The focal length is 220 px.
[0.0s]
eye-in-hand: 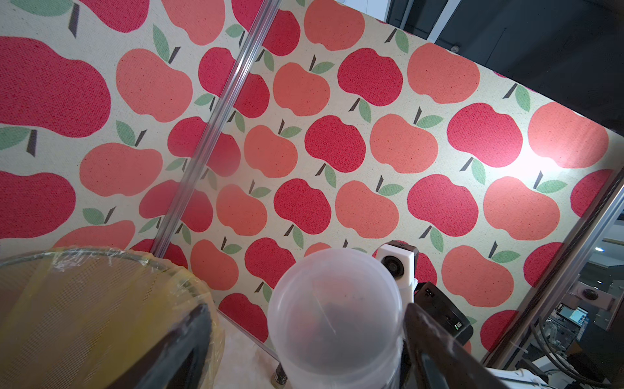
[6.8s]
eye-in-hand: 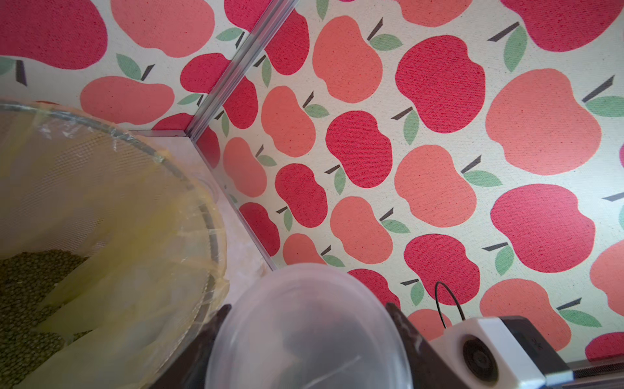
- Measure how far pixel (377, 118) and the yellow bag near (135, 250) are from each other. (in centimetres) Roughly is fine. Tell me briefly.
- Straight-line distance, pixel (377, 118) to the yellow bag near (135, 250): 50 cm.
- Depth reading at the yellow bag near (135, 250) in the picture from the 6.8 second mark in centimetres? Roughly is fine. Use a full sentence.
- The yellow bag near (135, 250) in the picture from the 6.8 second mark lies at roughly 24 cm from the camera.
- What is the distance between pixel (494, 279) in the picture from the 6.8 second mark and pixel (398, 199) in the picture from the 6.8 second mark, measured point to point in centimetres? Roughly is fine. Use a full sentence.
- A string stretched from pixel (494, 279) in the picture from the 6.8 second mark to pixel (398, 199) in the picture from the 6.8 second mark would measure 26 cm.
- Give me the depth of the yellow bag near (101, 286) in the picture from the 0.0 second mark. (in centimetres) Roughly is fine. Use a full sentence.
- From where the picture was taken, the yellow bag near (101, 286) in the picture from the 0.0 second mark is about 29 cm away.
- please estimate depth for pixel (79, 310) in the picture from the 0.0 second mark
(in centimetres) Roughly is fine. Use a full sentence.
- Pixel (79, 310) in the picture from the 0.0 second mark appears at a camera distance of 29 cm.
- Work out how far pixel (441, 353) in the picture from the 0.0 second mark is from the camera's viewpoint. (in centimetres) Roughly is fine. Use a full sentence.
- The depth of pixel (441, 353) in the picture from the 0.0 second mark is 7 cm.
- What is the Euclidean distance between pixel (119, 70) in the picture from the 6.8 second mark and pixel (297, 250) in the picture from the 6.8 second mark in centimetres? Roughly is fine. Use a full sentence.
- Measured point to point, pixel (119, 70) in the picture from the 6.8 second mark and pixel (297, 250) in the picture from the 6.8 second mark are 58 cm apart.
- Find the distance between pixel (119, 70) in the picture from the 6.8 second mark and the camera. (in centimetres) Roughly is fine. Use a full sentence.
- The range from the camera to pixel (119, 70) in the picture from the 6.8 second mark is 43 cm.
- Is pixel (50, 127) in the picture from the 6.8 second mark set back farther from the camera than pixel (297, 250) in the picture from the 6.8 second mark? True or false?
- False.
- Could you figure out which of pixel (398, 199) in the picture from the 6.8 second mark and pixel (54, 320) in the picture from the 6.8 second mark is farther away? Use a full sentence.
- From the camera's viewpoint, the farther of pixel (398, 199) in the picture from the 6.8 second mark and pixel (54, 320) in the picture from the 6.8 second mark is pixel (398, 199) in the picture from the 6.8 second mark.
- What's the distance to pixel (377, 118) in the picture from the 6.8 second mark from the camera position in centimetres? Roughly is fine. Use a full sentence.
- The camera sees pixel (377, 118) in the picture from the 6.8 second mark at a depth of 51 cm.
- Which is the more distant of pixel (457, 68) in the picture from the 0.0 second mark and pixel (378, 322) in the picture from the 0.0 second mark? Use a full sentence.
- Comparing how far pixel (457, 68) in the picture from the 0.0 second mark and pixel (378, 322) in the picture from the 0.0 second mark are from the camera, the farther is pixel (457, 68) in the picture from the 0.0 second mark.
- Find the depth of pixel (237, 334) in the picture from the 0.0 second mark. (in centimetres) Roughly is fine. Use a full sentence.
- The distance between the lens and pixel (237, 334) in the picture from the 0.0 second mark is 63 cm.
